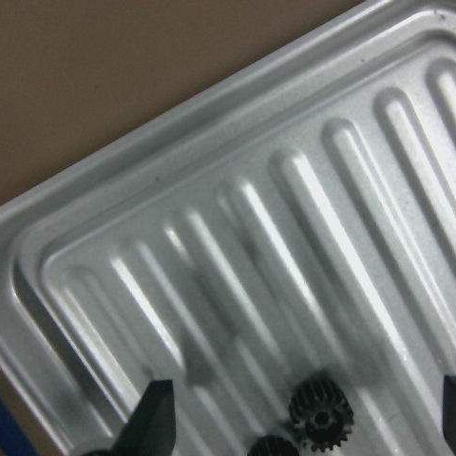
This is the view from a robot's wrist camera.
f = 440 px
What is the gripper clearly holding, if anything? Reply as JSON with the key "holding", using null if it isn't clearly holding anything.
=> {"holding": null}
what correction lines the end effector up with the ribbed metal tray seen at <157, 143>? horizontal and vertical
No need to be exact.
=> 5 centimeters to the left, 9 centimeters up.
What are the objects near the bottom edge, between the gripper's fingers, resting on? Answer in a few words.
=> a ribbed metal tray
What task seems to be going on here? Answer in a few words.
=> picking up or placing small gears
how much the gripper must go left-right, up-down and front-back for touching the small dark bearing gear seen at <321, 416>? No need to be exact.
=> 1 centimeter to the right, 1 centimeter down, 0 centimeters back.
